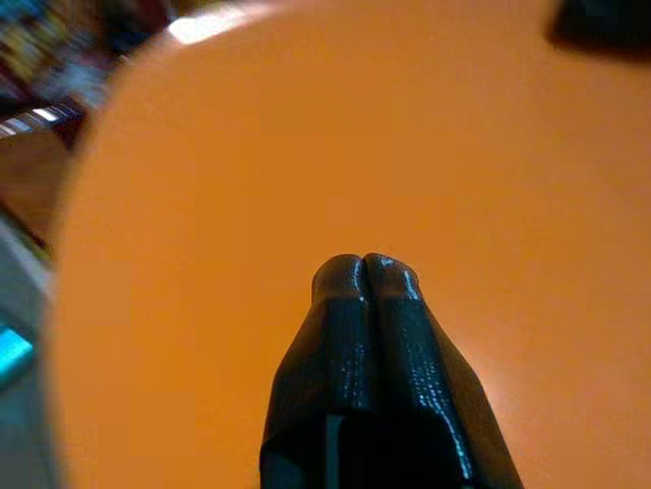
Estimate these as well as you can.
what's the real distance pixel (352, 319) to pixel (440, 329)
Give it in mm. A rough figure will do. 16
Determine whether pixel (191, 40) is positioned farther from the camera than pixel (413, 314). Yep
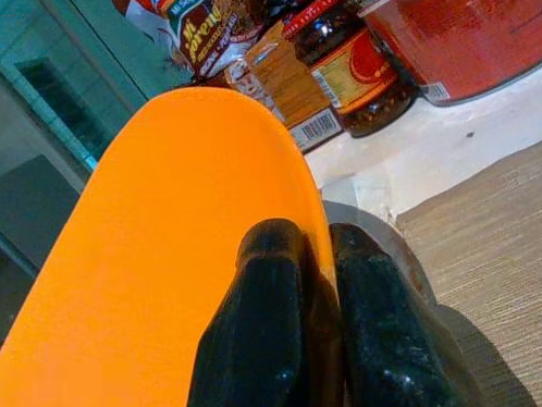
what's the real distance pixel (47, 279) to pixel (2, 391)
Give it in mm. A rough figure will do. 59
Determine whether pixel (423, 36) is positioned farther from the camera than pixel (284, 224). Yep
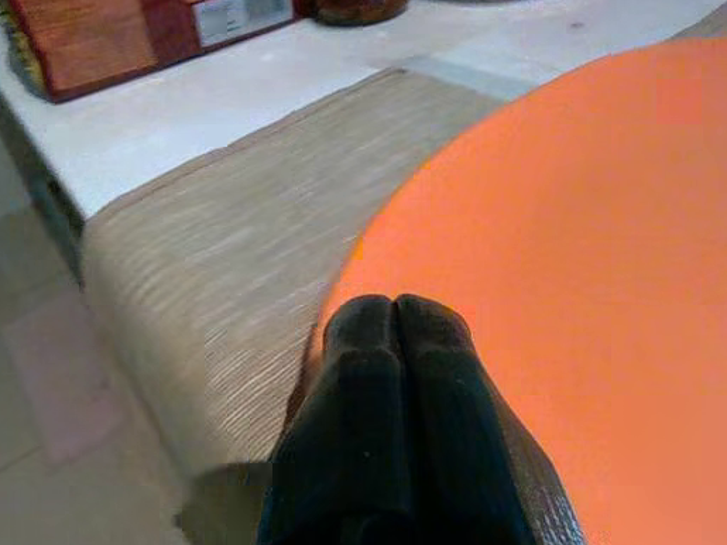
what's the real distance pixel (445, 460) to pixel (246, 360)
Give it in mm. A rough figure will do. 102
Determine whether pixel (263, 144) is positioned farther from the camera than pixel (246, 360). Yep
